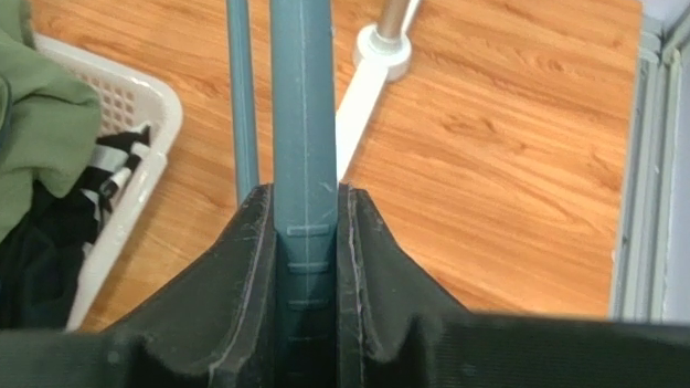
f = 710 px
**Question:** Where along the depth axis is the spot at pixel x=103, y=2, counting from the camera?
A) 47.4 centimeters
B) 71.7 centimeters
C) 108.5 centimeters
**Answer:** B

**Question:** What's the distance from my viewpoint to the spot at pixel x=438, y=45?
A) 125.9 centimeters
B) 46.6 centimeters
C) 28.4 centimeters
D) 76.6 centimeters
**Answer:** D

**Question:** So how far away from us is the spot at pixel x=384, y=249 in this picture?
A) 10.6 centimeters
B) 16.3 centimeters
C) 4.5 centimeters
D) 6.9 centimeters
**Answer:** A

